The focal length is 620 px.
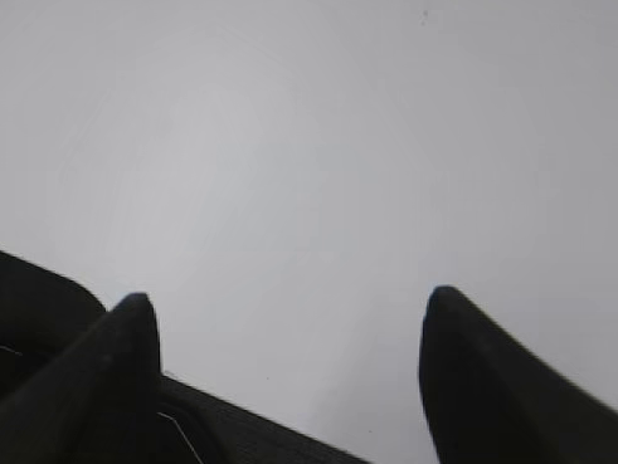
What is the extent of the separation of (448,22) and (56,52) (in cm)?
21.7

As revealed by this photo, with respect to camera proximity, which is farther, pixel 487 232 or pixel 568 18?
pixel 568 18

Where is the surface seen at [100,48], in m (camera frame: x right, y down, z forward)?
(-0.114, -0.100, 0.333)

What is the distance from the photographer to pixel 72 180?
31.6 cm

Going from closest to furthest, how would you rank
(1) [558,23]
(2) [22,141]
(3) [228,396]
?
(3) [228,396]
(2) [22,141]
(1) [558,23]

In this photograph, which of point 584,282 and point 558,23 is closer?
point 584,282

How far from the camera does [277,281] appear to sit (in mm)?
308

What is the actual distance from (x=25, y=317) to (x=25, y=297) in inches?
1.26

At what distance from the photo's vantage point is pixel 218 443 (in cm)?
98.2

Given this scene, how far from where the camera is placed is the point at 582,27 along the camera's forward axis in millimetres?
346

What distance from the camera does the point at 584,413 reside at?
0.263ft

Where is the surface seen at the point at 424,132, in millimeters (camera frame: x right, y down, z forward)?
(62, -53, 328)

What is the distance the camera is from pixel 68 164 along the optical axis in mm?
318

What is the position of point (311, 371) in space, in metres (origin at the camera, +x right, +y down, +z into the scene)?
(0.001, 0.067, 0.299)

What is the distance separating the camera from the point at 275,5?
13.51 inches

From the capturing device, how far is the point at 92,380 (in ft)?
0.28

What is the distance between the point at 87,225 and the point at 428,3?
0.22 metres

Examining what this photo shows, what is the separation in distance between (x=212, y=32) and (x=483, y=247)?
0.611 ft

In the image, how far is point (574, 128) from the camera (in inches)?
13.06

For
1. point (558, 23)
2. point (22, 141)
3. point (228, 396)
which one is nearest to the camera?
point (228, 396)

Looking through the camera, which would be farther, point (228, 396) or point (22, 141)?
point (22, 141)

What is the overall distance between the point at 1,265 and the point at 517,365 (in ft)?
3.45

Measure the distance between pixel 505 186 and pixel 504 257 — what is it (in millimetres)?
37
